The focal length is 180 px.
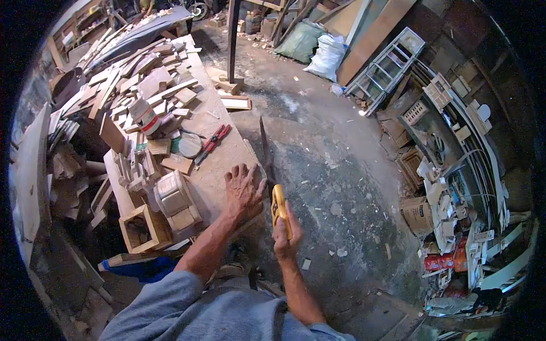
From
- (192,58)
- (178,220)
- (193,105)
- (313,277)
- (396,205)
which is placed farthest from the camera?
(396,205)

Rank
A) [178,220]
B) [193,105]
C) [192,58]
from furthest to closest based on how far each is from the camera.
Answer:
1. [192,58]
2. [193,105]
3. [178,220]

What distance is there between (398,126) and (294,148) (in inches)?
55.72

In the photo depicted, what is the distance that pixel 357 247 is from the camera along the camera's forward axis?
4.686 ft

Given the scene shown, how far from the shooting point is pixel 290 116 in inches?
70.93

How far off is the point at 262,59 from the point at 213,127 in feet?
6.90

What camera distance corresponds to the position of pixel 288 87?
193.9cm

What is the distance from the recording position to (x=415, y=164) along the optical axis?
165.7 cm

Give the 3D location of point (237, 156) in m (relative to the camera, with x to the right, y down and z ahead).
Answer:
(-0.131, -0.066, 0.565)

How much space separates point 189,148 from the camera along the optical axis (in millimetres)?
504

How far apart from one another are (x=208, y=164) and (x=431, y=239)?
2379 mm

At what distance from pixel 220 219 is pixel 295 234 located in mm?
189

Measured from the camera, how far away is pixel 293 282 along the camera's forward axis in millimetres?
369

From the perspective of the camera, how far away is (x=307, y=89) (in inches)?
78.90

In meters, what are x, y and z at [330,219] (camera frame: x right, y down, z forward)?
(0.487, 0.396, 1.516)

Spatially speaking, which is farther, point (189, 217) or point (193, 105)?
point (193, 105)

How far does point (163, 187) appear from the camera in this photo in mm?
407

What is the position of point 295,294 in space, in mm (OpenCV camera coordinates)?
(44, 289, 355)

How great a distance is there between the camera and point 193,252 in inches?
12.30

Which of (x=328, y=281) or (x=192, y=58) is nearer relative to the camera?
(x=192, y=58)

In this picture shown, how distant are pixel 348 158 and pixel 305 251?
1063 mm

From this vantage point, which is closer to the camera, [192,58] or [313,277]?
[192,58]

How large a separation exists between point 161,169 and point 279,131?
134.2cm
